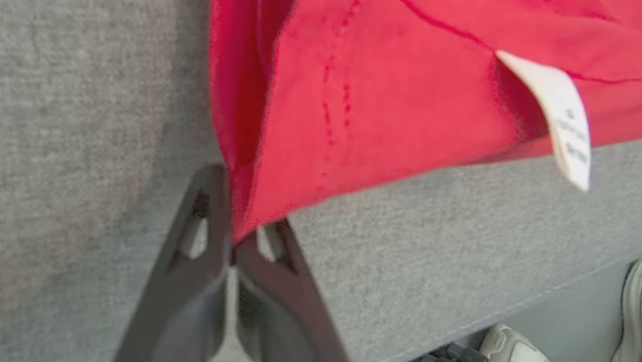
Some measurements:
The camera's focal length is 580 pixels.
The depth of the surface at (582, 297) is 90 cm.
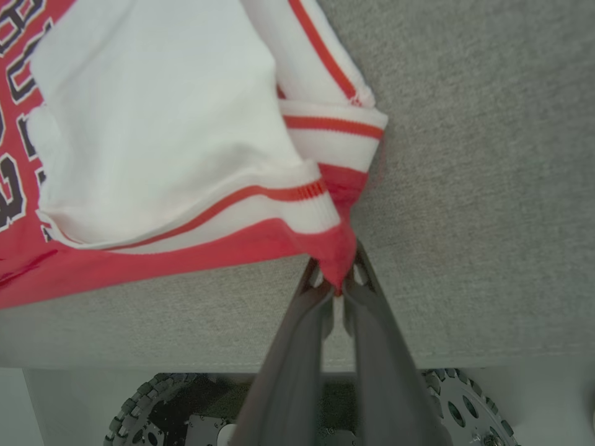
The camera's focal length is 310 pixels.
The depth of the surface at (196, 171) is 11 cm.
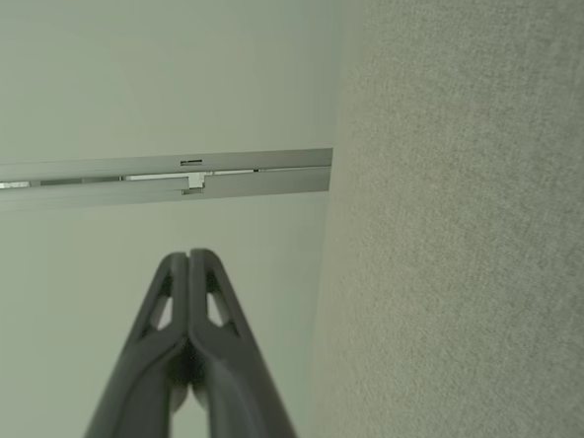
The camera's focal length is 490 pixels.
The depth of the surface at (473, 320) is 22 cm.
